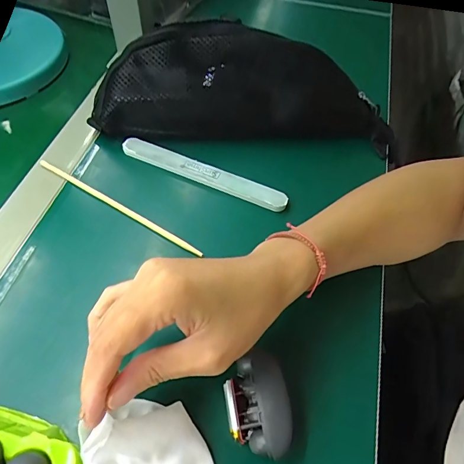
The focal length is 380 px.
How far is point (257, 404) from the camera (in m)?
0.233
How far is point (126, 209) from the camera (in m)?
0.344
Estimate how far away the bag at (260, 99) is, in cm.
38.4
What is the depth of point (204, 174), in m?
0.363
